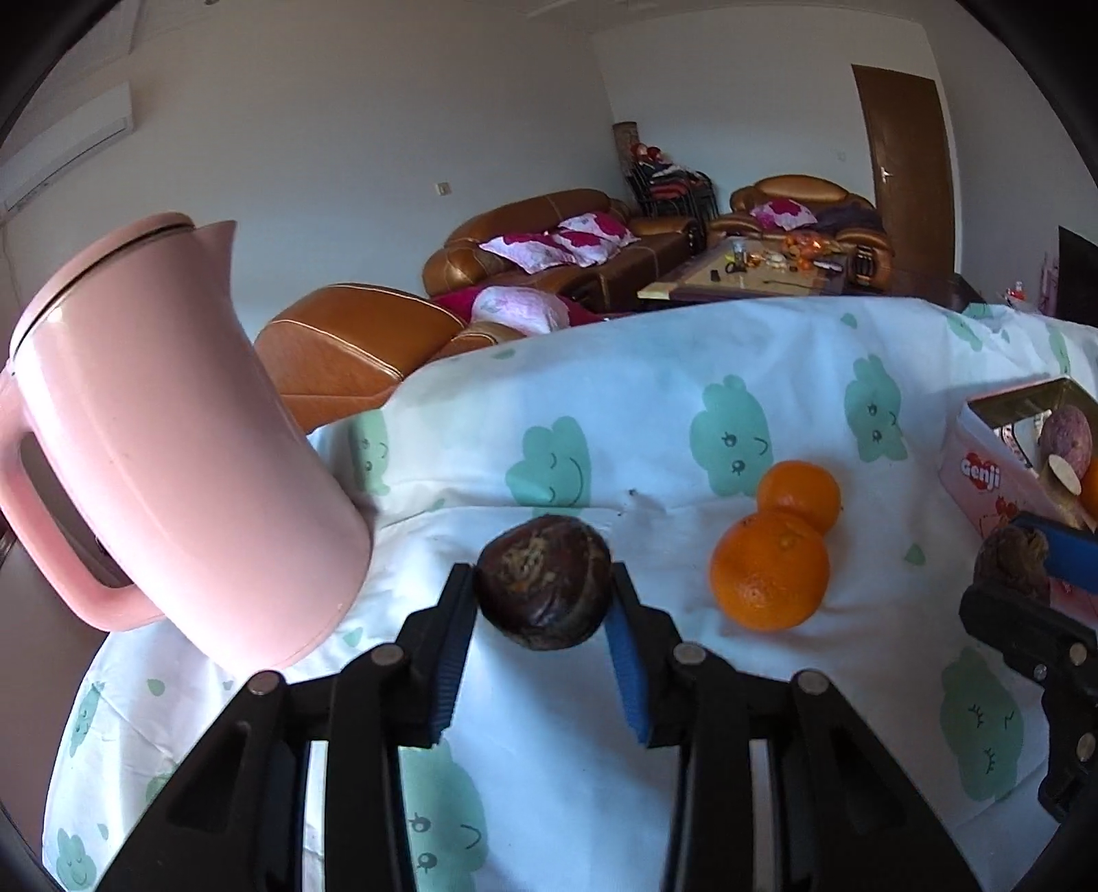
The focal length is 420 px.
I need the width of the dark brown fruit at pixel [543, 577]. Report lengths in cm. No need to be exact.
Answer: roughly 4 centimeters
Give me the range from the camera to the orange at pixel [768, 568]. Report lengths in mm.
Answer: I'd estimate 122 millimeters.
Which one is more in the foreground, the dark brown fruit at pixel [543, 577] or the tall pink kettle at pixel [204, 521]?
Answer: That's the dark brown fruit.
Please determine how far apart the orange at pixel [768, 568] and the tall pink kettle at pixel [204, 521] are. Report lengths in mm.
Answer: The distance is about 219 millimeters.
